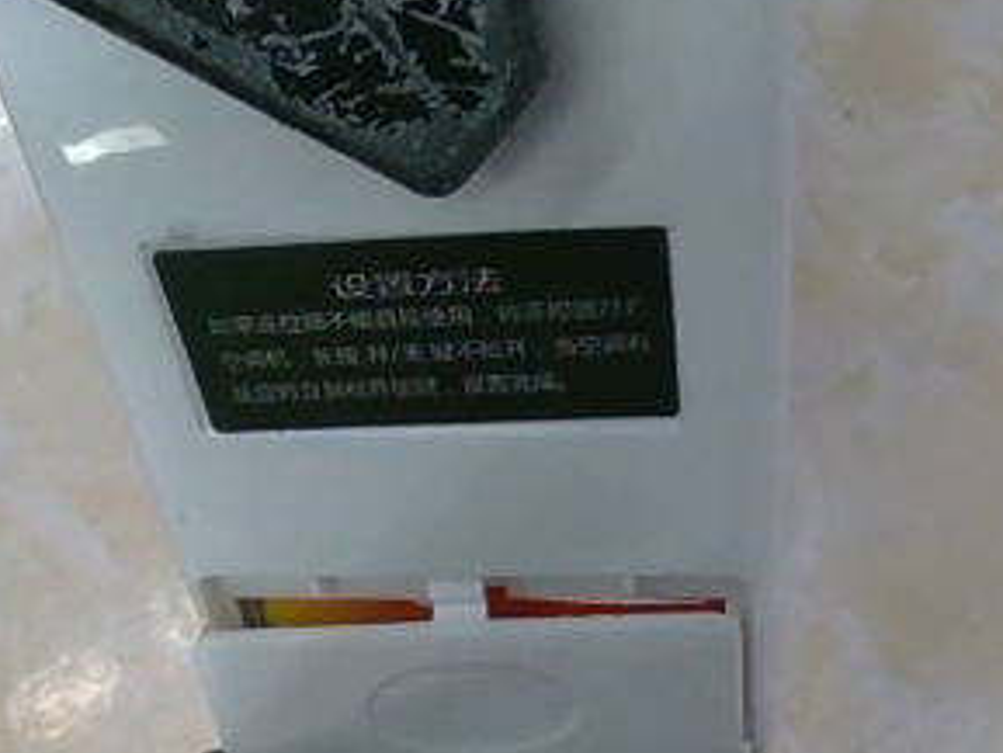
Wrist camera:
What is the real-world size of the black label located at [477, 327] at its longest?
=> 3.6 cm.
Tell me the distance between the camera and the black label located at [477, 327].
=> 10.8 cm.
